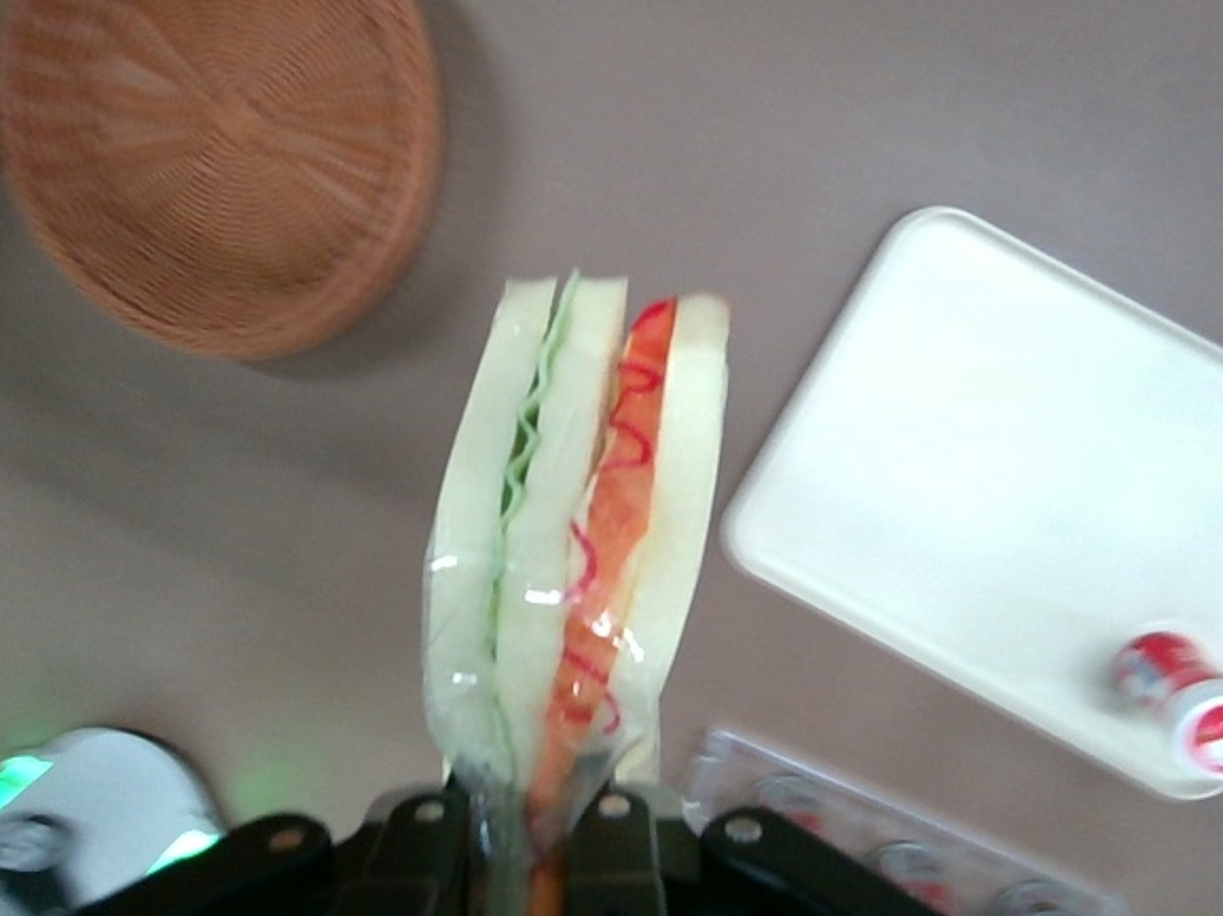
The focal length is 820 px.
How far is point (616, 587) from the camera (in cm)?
12.9
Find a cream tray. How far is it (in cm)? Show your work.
Pixel: (999, 451)
Edges: (972, 693), (1173, 323)
Apparent span = √((1173 − 972)² + (693 − 323)²) = 421 px
True span ≈ 26.5 cm
Distance from the camera = focal length × true span ÷ apparent span = 820 × 26.5 ÷ 421 = 51.6 cm
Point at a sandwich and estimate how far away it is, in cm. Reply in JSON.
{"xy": [576, 536], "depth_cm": 13.2}
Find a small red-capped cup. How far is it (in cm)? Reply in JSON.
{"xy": [1213, 716], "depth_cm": 44.3}
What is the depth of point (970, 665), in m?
0.541
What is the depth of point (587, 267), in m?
0.531
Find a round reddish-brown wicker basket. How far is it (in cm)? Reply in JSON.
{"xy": [210, 113], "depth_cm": 53.0}
